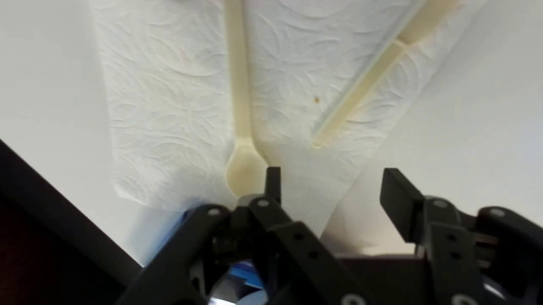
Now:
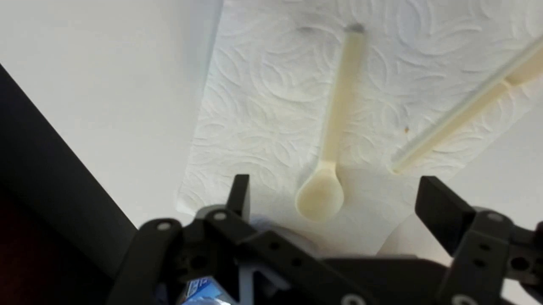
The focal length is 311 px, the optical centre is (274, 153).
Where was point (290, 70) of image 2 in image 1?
[180, 42]
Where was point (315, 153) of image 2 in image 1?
[232, 129]
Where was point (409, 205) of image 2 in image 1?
[344, 182]
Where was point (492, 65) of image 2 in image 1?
[383, 25]
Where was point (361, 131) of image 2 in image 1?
[271, 104]
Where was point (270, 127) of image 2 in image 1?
[181, 105]
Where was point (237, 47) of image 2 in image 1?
[121, 21]
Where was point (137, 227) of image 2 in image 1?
[87, 215]
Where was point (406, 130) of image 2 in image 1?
[316, 100]
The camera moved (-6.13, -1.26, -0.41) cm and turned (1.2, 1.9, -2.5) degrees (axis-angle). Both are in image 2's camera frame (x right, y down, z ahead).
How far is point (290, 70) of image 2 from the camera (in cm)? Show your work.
In image 1: (180, 42)
Lens distortion: small
Corrected for the turn = (180, 42) rotated by (-1.2, -1.9, 2.5) degrees = (174, 44)
Shift in x = 174 - 290 = -116 px
Pixels from centre = 174 - 274 = -100 px
Depth = (focal length · move right - pixels from centre · move ahead) / shift = (311 · (-6.13) - (-100) · (-0.41)) / (-116) = (-1906.43 - 41) / (-116) = -1947.43 / (-116) = 16.8 cm
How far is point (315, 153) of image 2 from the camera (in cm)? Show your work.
In image 1: (232, 129)
Lens distortion: small
Corrected for the turn = (232, 129) rotated by (-1.2, -1.9, 2.5) degrees = (222, 133)
Shift in x = 222 - 315 = -93 px
Pixels from centre = 222 - 274 = -52 px
Depth = (focal length · move right - pixels from centre · move ahead) / shift = (311 · (-6.13) - (-52) · (-0.41)) / (-93) = (-1906.43 - 21.32) / (-93) = -1927.75 / (-93) = 20.7 cm
